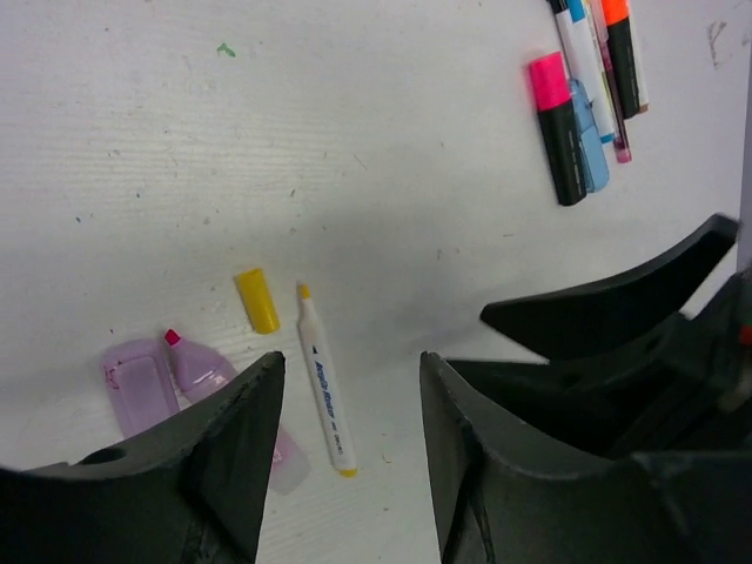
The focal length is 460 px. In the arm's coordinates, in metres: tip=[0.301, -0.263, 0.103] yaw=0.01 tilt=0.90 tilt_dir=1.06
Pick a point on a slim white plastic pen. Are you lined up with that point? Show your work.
Slim white plastic pen: pixel (326, 381)
Going straight down, the gripper lands at: (269, 321)
Offset right in the picture ~ 0.032 m
Offset up in the picture ~ -0.036 m
Picture right, in the arm's axes = (cos(yaw), sin(yaw)) = (cos(0.01), sin(0.01)) = (1.000, 0.010)
Picture up, in the arm's axes = (-sin(yaw), cos(yaw)) = (-0.010, 1.000)
Move = offset right * picture right + offset up * picture up = 0.032 * (1.000, 0.010) + (-0.036) * (-0.010, 1.000) = (0.032, -0.036) m
Target = tip + move = (0.301, -0.263) + (0.032, -0.036) = (0.333, -0.299) m
Distance to move = sqrt(0.032**2 + (-0.036)**2) = 0.048 m
Lined up (within 0.02 m)? 0.048 >= 0.02, so no
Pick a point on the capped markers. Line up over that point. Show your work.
Capped markers: pixel (555, 131)
Going straight down, the gripper lands at: (269, 321)
Offset right in the picture ~ 0.202 m
Offset up in the picture ~ 0.114 m
Picture right, in the arm's axes = (cos(yaw), sin(yaw)) = (cos(0.01), sin(0.01)) = (1.000, 0.010)
Picture up, in the arm's axes = (-sin(yaw), cos(yaw)) = (-0.010, 1.000)
Move = offset right * picture right + offset up * picture up = 0.202 * (1.000, 0.010) + 0.114 * (-0.010, 1.000) = (0.201, 0.116) m
Target = tip + move = (0.301, -0.263) + (0.201, 0.116) = (0.502, -0.147) m
Distance to move = sqrt(0.201**2 + 0.116**2) = 0.232 m
Lined up before moving (within 0.02 m)? 0.232 >= 0.02, so no
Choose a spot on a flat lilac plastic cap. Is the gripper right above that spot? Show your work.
Flat lilac plastic cap: pixel (139, 389)
Going straight down, the gripper lands at: (269, 321)
Offset right in the picture ~ -0.058 m
Offset up in the picture ~ -0.021 m
Picture right, in the arm's axes = (cos(yaw), sin(yaw)) = (cos(0.01), sin(0.01)) = (1.000, 0.010)
Picture up, in the arm's axes = (-sin(yaw), cos(yaw)) = (-0.010, 1.000)
Move = offset right * picture right + offset up * picture up = -0.058 * (1.000, 0.010) + (-0.021) * (-0.010, 1.000) = (-0.058, -0.022) m
Target = tip + move = (0.301, -0.263) + (-0.058, -0.022) = (0.243, -0.285) m
Distance to move = sqrt((-0.058)**2 + (-0.022)**2) = 0.062 m
Lined up (within 0.02 m)? 0.062 >= 0.02, so no
